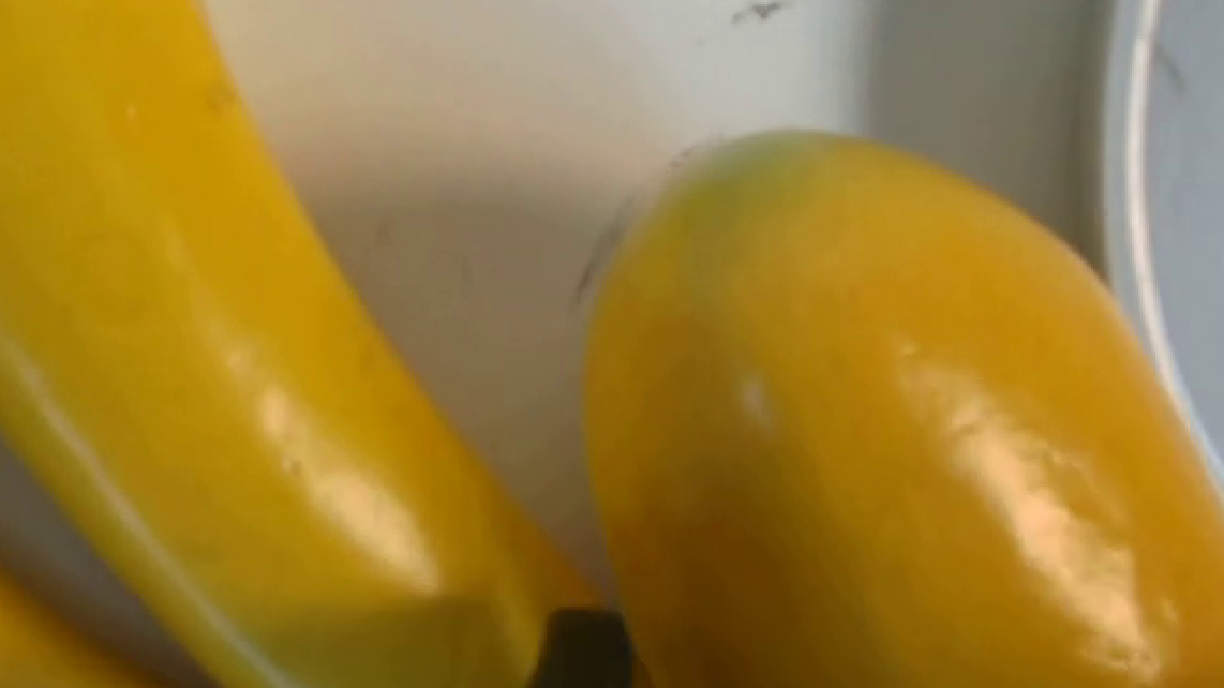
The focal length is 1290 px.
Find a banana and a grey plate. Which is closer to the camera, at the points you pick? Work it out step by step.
Banana: at (82, 208), depth ≈ 11.5 cm
Grey plate: at (1160, 153), depth ≈ 15.2 cm
Compare the depths: 11.5 < 15.2
Answer: banana
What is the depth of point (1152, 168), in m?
0.152
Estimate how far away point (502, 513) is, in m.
0.136
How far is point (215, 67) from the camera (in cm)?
12.5
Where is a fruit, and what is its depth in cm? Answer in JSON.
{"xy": [907, 498], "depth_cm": 9.7}
